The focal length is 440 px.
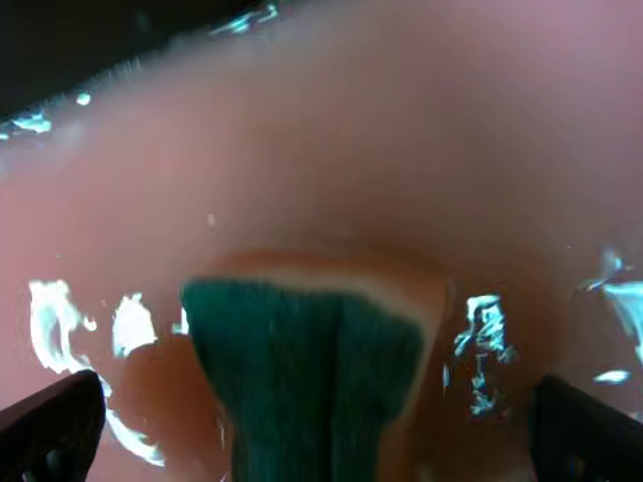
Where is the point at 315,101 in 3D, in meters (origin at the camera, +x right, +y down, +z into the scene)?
(-0.001, -0.031, 0.097)

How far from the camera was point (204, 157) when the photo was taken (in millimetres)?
100

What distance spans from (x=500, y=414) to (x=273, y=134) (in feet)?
0.264

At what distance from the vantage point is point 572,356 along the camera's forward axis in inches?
3.70

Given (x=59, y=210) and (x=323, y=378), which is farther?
(x=59, y=210)

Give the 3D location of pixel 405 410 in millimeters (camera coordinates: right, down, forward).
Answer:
(17, 35, 91)

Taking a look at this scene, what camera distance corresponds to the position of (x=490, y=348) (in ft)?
0.315

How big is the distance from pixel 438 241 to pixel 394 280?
0.013m

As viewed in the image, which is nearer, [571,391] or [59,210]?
[571,391]

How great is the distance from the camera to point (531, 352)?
95 mm

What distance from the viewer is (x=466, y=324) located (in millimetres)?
96

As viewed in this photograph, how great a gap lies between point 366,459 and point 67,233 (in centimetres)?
8.7

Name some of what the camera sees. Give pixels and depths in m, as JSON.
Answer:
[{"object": "green-topped sponge", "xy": [307, 368], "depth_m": 0.085}]

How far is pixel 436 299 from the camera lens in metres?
0.096

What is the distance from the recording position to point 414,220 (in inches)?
3.78

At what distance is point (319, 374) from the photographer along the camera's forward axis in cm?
8.5

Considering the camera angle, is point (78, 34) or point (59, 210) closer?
point (78, 34)

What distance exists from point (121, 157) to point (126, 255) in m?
0.023
